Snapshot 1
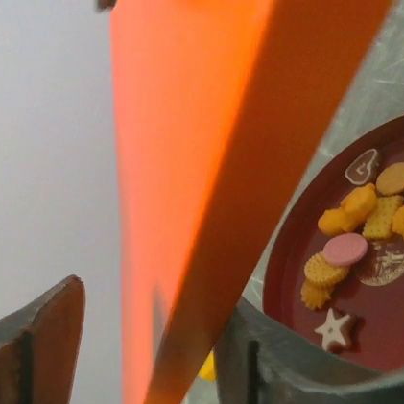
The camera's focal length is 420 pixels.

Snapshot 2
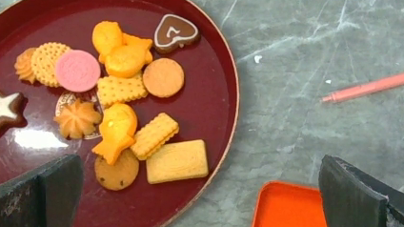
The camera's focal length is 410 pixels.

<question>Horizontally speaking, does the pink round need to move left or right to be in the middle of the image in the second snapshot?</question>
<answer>right</answer>
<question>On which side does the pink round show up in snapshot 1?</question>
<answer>right</answer>
